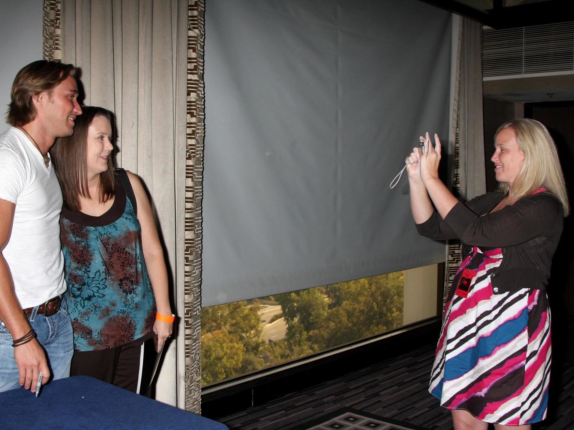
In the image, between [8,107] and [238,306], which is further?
[238,306]

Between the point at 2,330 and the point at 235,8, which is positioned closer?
the point at 2,330

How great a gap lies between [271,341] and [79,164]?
6.81 ft

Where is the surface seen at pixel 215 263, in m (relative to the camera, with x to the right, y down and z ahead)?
(-0.37, 0.25, 2.81)

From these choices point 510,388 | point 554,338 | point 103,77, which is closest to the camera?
point 510,388

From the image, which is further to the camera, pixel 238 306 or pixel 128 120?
pixel 238 306

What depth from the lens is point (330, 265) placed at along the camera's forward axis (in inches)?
137

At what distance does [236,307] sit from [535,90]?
325 centimetres

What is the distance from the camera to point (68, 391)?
1.20 meters

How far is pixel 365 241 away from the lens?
375 centimetres

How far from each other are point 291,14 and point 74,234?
2.01 metres

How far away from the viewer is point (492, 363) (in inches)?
73.5

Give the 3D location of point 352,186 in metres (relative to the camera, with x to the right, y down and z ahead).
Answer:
(0.43, -0.19, 3.63)

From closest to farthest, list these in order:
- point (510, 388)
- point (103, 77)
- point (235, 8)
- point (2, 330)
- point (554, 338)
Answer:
point (2, 330) → point (510, 388) → point (103, 77) → point (235, 8) → point (554, 338)

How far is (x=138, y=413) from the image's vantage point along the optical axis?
3.58 ft

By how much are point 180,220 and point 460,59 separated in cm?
287

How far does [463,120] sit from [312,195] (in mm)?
1691

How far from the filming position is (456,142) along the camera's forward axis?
4349mm

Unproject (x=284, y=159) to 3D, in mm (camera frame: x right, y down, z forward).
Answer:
(-16, -319, 3145)

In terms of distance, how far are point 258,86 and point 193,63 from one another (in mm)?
536

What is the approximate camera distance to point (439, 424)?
2909 millimetres

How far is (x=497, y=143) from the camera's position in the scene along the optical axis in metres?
2.00

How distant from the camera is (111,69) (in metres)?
2.25
